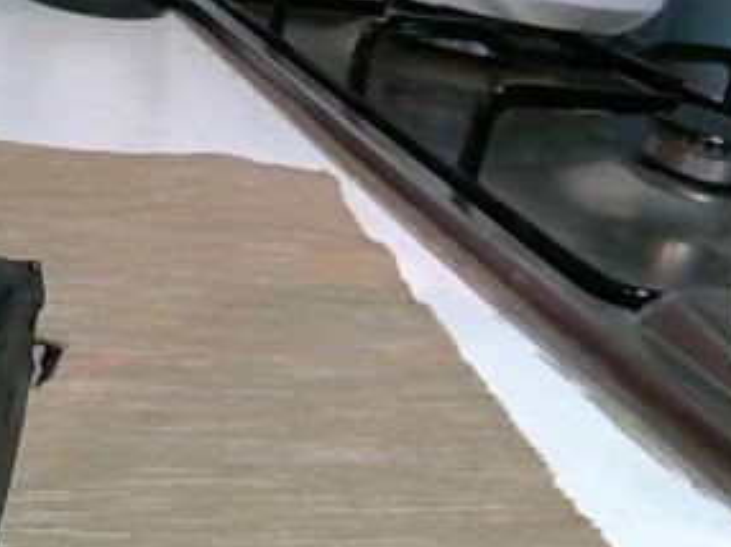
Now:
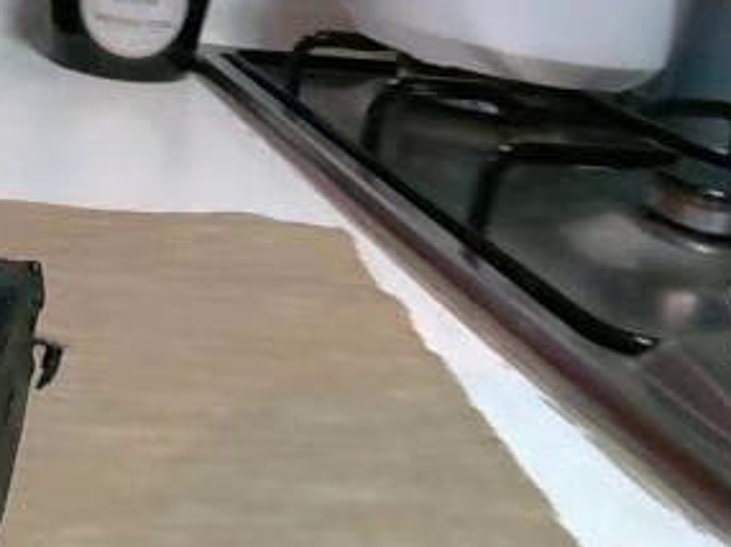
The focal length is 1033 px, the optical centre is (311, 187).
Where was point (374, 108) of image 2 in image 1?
[361, 48]
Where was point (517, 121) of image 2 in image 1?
[508, 63]
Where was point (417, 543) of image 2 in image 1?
[407, 507]
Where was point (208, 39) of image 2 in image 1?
out of view
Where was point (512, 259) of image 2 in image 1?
[506, 207]
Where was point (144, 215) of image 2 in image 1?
[119, 156]
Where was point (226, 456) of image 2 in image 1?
[202, 413]
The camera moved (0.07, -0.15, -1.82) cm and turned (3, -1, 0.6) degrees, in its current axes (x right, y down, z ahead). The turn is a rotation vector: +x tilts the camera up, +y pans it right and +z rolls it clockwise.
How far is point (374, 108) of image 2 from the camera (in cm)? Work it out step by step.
Match in image 1: (361, 48)
Lens distortion: small
Without the rotation = (361, 48) rotated by (-3, 1, -0.6) degrees = (378, 102)
Parallax in y = 102 - 108 = -6 px, too small to triangulate
Estimated depth ~ 47.3 cm
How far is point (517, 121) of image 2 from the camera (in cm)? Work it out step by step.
Match in image 1: (508, 63)
Lens distortion: small
Without the rotation = (508, 63) rotated by (-3, 1, -0.6) degrees = (525, 115)
Parallax in x = 525 - 517 = 8 px, too small to triangulate
Estimated depth ~ 56.0 cm
